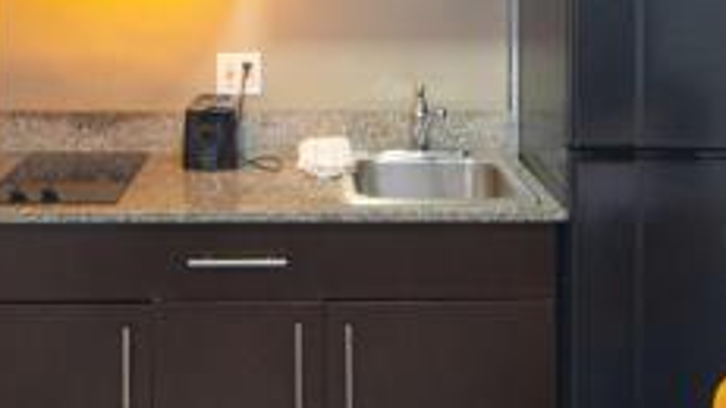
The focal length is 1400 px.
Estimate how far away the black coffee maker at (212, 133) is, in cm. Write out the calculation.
Edge pixels: (212, 94), (212, 171)
Physical size ≈ 18.2 cm
Size in pixels = 171 - 94 = 77 px
Distance = focal length · physical size / size in pixels = 1400 · 18.2 / 77 = 330.9 cm
